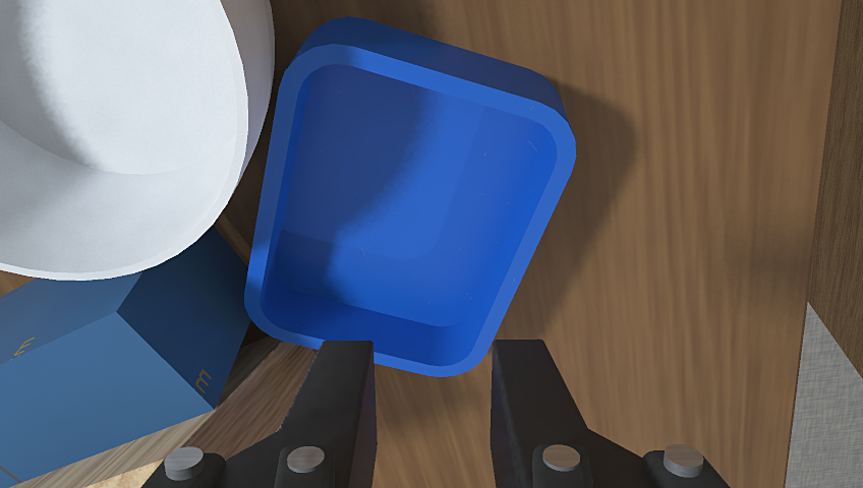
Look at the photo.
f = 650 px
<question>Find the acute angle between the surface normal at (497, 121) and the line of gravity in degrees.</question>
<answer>0°</answer>
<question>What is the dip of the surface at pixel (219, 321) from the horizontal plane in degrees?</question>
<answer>90°</answer>
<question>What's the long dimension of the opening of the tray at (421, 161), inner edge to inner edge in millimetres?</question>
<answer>109 mm</answer>
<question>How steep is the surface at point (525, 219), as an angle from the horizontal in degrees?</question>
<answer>89°</answer>
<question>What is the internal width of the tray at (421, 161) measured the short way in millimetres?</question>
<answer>83 mm</answer>
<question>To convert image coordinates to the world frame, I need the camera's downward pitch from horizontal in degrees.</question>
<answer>56°</answer>
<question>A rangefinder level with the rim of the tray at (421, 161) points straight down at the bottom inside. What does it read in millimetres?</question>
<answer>24 mm</answer>
